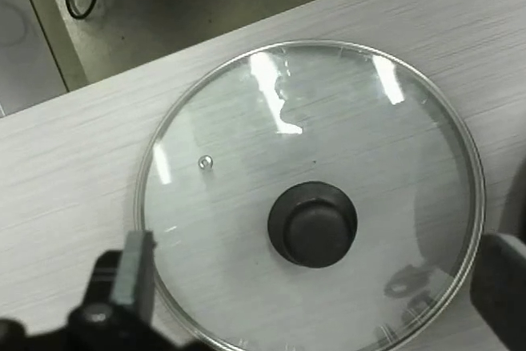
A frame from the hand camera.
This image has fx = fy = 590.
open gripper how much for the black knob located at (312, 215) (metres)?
I'd say 0.061 m.

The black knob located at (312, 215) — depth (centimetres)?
Somewhere near 38.2 cm.

